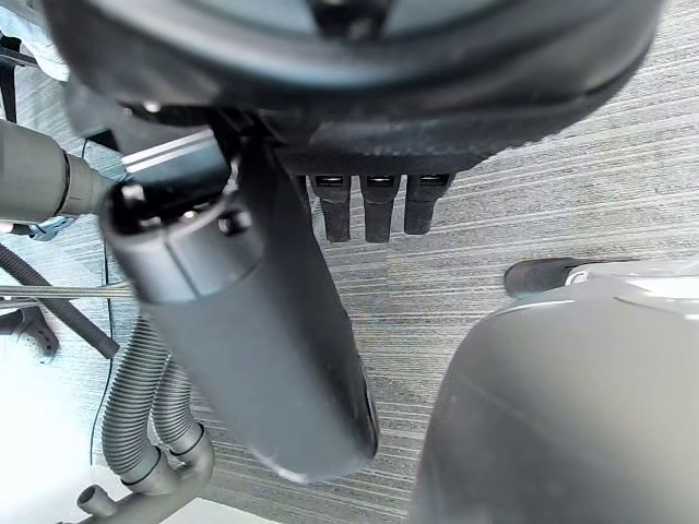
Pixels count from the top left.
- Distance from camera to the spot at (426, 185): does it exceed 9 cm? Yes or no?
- Yes
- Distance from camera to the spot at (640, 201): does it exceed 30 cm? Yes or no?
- Yes
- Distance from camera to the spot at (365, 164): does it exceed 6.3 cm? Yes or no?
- Yes
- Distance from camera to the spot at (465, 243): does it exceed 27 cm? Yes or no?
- Yes
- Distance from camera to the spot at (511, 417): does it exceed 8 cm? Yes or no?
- Yes
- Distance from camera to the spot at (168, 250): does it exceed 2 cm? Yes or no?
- Yes
